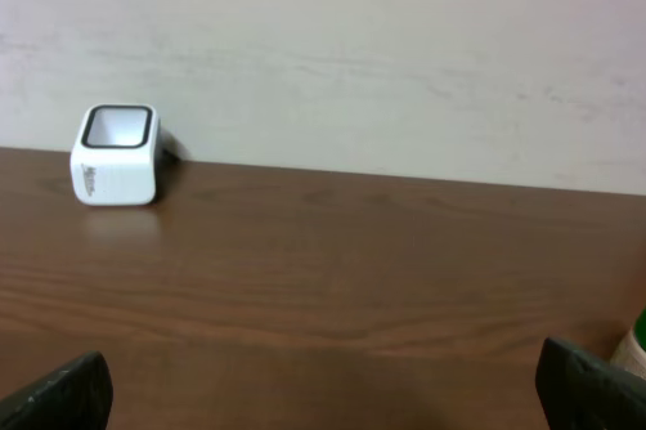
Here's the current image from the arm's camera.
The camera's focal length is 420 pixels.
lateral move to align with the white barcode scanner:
left by 22.3 centimetres
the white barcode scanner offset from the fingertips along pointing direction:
38.0 centimetres
